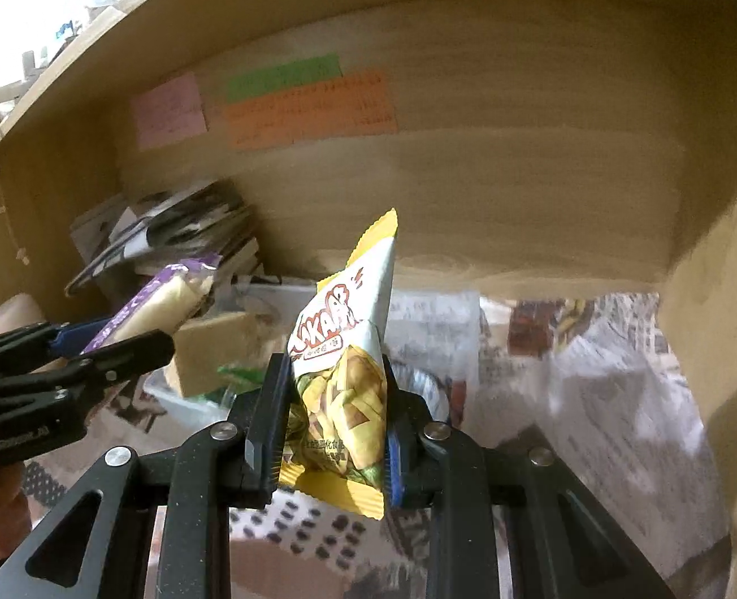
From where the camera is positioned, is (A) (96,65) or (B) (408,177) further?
(B) (408,177)

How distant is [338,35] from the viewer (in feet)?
0.877

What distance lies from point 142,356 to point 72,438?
5.7cm

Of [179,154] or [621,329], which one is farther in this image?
[179,154]

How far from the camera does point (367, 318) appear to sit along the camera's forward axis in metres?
0.099

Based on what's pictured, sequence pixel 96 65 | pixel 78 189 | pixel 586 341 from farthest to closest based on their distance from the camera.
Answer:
pixel 78 189, pixel 586 341, pixel 96 65

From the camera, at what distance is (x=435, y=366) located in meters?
0.331

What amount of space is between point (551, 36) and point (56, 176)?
2.090ft

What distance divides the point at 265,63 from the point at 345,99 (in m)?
0.101

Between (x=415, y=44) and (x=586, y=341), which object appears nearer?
(x=415, y=44)

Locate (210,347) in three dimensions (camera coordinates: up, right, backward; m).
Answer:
(-0.037, -0.115, -0.237)

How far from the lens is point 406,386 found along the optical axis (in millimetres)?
193

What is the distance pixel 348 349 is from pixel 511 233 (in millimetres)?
304

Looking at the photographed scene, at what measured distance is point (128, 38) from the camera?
5.40 inches

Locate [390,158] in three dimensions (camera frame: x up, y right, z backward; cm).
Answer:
(14.3, 2.5, -33.5)

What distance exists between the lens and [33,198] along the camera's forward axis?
299 millimetres

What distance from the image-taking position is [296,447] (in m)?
0.100

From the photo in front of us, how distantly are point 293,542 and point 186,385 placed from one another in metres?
0.137

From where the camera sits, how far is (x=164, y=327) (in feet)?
0.493

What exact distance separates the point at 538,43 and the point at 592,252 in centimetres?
21.9

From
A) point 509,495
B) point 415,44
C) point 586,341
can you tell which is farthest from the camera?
point 586,341

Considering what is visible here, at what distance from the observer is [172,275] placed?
6.26 inches

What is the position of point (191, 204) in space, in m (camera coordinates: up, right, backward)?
(0.113, -0.210, -0.367)
